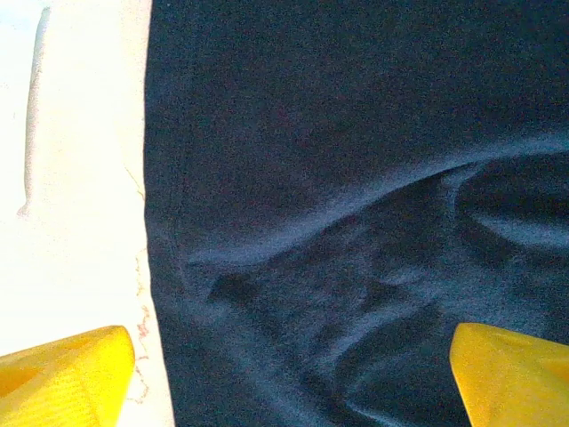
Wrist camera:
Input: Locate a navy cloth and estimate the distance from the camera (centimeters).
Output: (356,178), 14 centimeters
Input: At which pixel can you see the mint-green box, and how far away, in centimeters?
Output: No mint-green box in this image.
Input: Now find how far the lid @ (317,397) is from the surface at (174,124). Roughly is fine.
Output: Not in the image.
